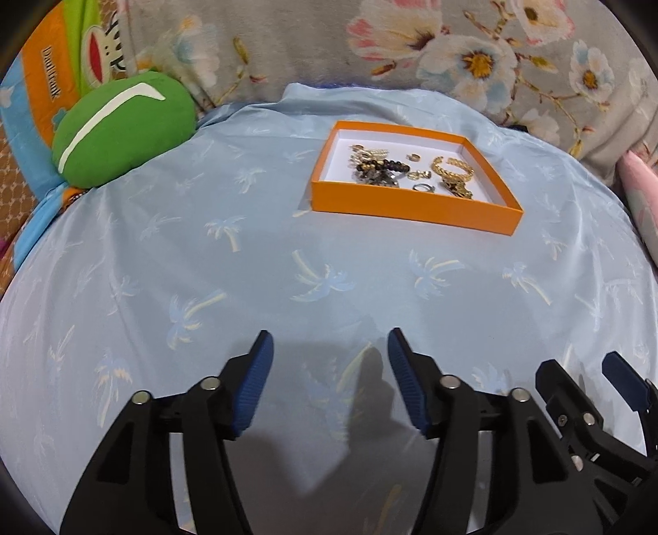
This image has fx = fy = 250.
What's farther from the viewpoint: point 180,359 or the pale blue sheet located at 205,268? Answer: pale blue sheet located at 205,268
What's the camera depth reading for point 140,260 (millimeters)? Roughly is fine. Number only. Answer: 185
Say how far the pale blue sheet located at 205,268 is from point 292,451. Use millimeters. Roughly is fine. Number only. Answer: 143
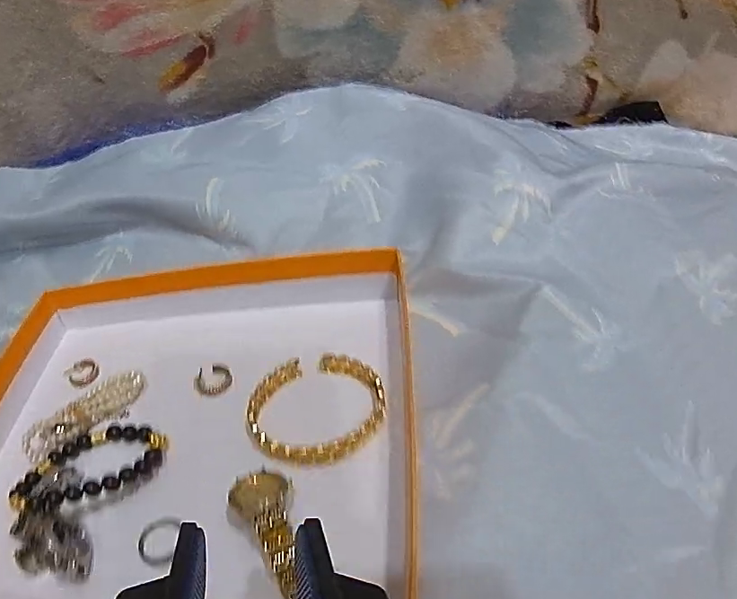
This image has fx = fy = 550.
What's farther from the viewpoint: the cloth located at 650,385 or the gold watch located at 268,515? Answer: cloth
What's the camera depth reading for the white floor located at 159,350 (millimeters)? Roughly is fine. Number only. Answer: 279
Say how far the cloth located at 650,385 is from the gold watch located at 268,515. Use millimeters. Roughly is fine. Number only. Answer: 173
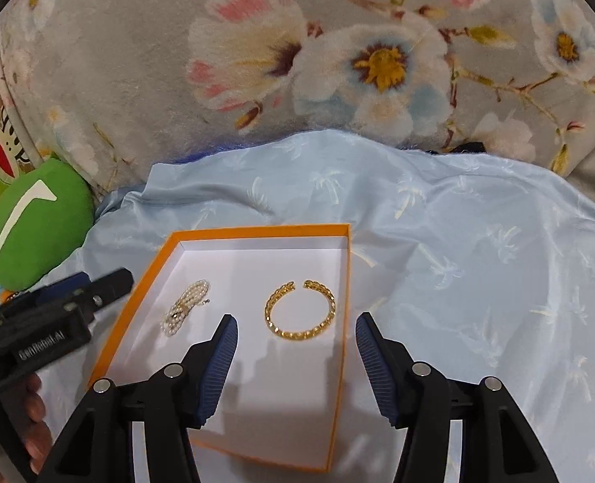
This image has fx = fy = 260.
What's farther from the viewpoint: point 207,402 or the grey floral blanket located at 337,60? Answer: grey floral blanket located at 337,60
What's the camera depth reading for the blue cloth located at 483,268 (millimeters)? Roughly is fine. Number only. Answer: 195
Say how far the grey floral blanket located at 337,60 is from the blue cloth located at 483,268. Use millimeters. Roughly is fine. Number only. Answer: 284
